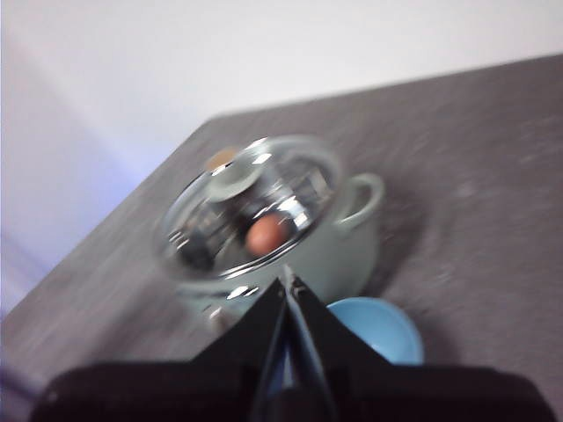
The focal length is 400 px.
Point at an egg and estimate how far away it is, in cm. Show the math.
Location: (266, 235)
Endpoints: (246, 247), (284, 222)
Apparent size = sqrt((284 - 246)^2 + (247 - 222)^2) = 45 px
Real size: about 5.6 cm
Distance = focal length * real size / apparent size = 400 * 5.6 / 45 = 49.8 cm
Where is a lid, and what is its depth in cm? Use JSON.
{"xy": [255, 202], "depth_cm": 54.3}
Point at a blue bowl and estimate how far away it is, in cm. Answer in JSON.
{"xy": [372, 318], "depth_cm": 38.4}
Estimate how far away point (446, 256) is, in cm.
44.8
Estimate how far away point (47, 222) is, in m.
1.327
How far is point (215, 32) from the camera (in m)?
0.932
